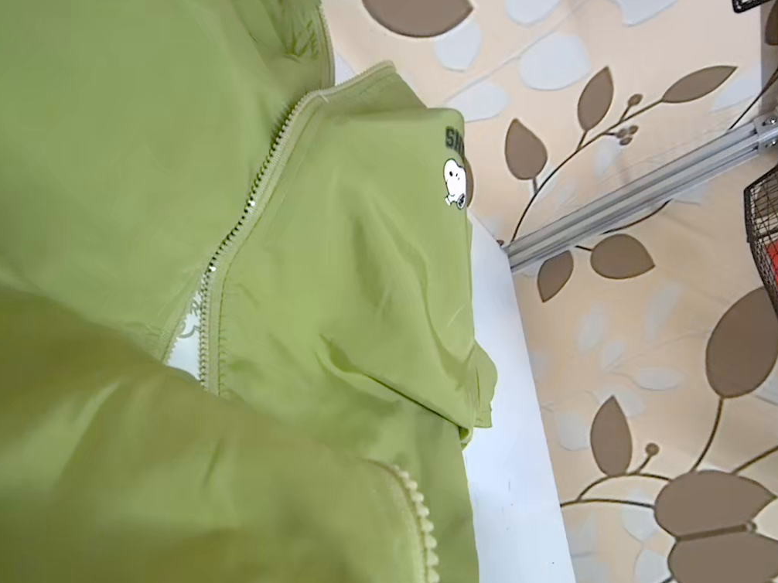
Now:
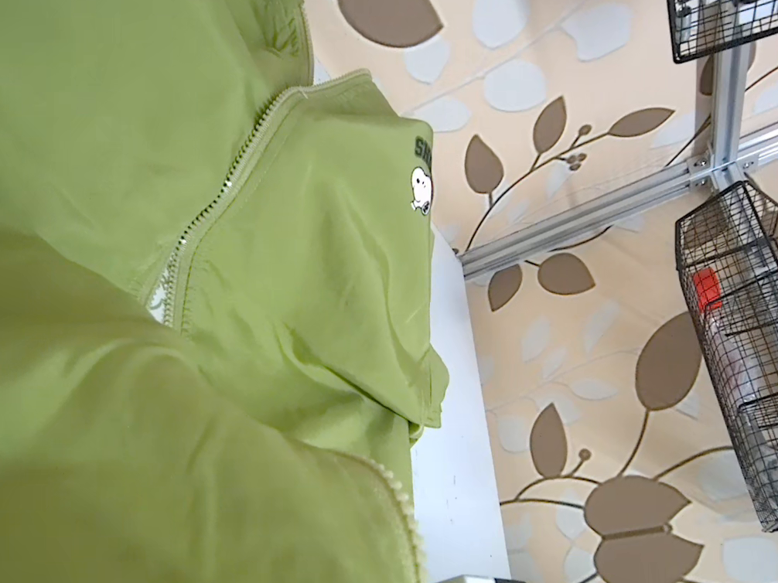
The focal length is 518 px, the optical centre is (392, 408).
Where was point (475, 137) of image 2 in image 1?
[514, 121]
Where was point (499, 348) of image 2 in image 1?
[552, 340]
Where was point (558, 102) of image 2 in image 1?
[604, 73]
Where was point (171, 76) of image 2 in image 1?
[180, 95]
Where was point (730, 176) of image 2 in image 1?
out of view
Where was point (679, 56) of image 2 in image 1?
[740, 4]
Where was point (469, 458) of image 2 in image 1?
[524, 460]
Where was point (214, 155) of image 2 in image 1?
[231, 172]
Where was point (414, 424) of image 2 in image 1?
[464, 429]
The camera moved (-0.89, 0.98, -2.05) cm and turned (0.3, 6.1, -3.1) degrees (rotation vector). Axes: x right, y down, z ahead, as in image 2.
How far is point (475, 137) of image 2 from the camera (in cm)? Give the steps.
In image 1: (514, 121)
Lens distortion: small, but non-square pixels can throw off triangulation
Depth by eye: about 70.1 cm
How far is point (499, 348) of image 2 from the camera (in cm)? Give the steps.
In image 1: (552, 340)
Lens distortion: small
Without the rotation = (552, 340) rotated by (-0.3, -6.1, 3.1) degrees = (496, 352)
Shift in y = 352 - 348 = 4 px, too small to triangulate
Depth by eye: about 89.4 cm
